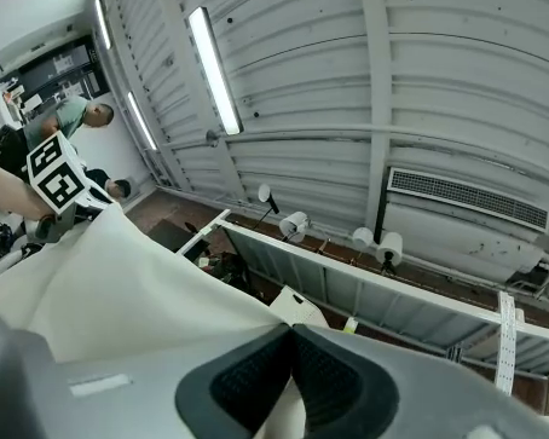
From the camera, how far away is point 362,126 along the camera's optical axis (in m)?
1.071

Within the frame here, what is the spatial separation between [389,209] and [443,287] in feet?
2.777

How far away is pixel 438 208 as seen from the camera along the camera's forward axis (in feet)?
3.324

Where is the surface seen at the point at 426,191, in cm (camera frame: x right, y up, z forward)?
(101.3, 20.9, 99.2)

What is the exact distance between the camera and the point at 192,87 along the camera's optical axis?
1954 mm

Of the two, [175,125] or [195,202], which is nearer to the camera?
[175,125]

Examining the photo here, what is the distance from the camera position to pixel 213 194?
364.8cm

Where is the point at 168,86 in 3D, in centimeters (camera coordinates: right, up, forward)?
(-168.1, 208.6, 237.2)

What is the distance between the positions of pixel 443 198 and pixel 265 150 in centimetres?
180.8

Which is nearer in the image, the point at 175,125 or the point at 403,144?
the point at 403,144

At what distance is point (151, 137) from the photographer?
9.805 ft

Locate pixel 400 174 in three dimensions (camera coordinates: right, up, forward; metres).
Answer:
(0.880, 0.333, 1.102)

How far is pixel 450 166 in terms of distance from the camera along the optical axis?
3.235 feet

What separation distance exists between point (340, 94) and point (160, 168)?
174.76 inches

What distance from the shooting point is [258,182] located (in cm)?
254.3

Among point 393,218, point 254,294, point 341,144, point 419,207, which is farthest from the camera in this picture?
point 341,144

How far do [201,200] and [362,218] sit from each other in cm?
268.9

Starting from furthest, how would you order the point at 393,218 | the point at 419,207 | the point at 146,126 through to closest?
1. the point at 146,126
2. the point at 393,218
3. the point at 419,207

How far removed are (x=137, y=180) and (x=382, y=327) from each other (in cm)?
592.5

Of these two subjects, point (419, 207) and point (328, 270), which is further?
point (419, 207)

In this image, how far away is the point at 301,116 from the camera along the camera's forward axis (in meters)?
1.548

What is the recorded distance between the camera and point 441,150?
979mm

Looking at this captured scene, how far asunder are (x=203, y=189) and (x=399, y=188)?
11.747 feet
